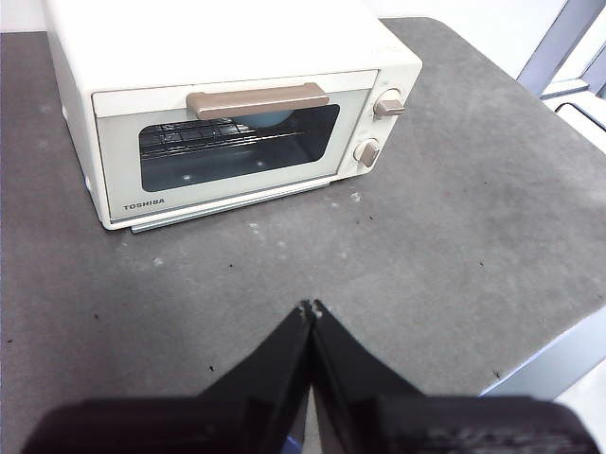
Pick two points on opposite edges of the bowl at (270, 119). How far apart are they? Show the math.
True span ≈ 5.5 cm
Edges: (239, 123), (287, 117)
Span in the image = √((287 - 239)² + (123 - 117)²) = 48 px
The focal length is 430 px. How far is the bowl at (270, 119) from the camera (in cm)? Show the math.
Distance from the camera = focal length · true span / span in the image = 430 · 5.5 / 48 = 49.3 cm
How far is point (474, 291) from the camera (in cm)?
56.7
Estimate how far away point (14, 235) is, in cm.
45.9
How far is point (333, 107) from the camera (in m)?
0.482
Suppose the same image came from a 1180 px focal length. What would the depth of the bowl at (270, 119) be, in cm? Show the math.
Distance from the camera = focal length · true span / span in the image = 1180 · 5.5 / 48 = 135.2 cm
